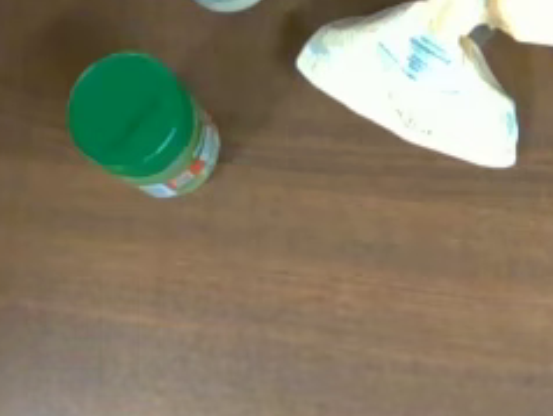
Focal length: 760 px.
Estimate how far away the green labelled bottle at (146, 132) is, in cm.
44.4
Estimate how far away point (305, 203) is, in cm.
47.7
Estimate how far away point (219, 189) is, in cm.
48.6
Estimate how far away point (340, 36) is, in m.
0.443
